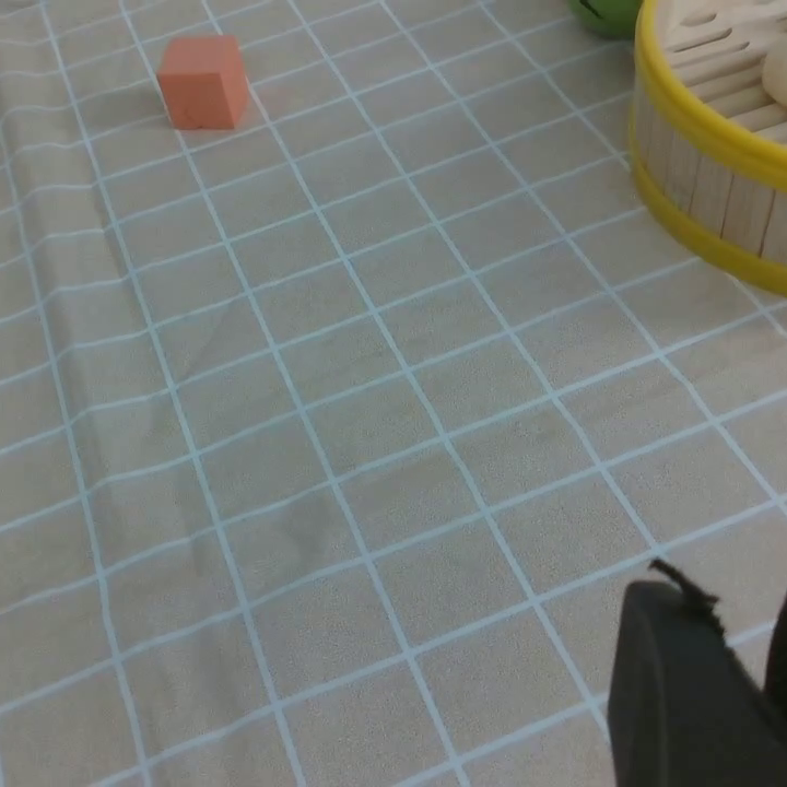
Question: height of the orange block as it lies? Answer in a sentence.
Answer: I'd say 4.2 centimetres.

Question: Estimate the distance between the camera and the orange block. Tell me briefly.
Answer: Depth: 51.8 centimetres.

